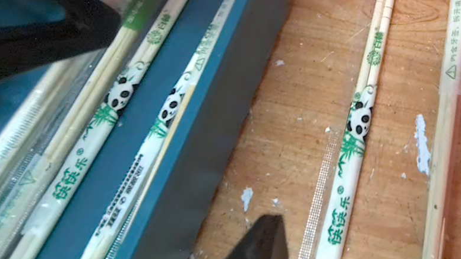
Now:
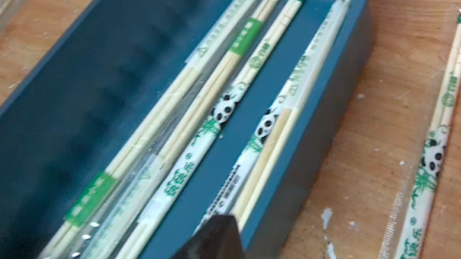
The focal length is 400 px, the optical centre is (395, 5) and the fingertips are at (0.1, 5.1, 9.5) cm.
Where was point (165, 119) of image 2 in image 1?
[49, 113]
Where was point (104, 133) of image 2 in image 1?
out of view
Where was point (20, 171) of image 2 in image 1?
out of view
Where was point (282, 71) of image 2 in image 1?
[187, 45]
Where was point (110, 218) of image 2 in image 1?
out of view
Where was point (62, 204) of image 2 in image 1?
out of view
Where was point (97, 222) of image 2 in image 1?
out of view
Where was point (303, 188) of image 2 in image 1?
[215, 170]
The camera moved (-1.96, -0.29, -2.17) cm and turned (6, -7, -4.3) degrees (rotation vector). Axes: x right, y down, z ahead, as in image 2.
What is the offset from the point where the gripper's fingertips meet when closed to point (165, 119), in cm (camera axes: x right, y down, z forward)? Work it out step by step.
Same point in image 1: (49, 113)
Lens distortion: small
Without the rotation = (49, 113) rotated by (-6, 7, 4.3) degrees = (110, 124)
Disparity in x = 110 - 165 = -55 px
Pixels from centre = 110 - 395 = -285 px
Depth = (focal length * move right - pixels from centre * move ahead) / disparity = (400 * (-1.96) - (-285) * (-2.17)) / (-55) = (-784 - 618.45) / (-55) = -1402.45 / (-55) = 25.5 cm
Right of the camera ~ -14.7 cm
Down from the camera ~ 6.8 cm
From the fingertips = (right, down, depth) - fingertips = (-14.7, 6.8, 25.5) - (0.1, 5.1, 9.5) = (-14.8, 1.7, 16.0) cm
Between the fingers? no
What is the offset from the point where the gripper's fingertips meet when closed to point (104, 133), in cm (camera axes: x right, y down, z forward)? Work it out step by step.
Same point in image 1: out of view, so can't triangulate
Depth ~ 25.9 cm
Right of the camera ~ -18.9 cm
Down from the camera ~ 7.8 cm
From the fingertips = (right, down, depth) - fingertips = (-18.9, 7.8, 25.9) - (0.1, 5.1, 9.5) = (-19.0, 2.7, 16.4) cm
Between the fingers? no
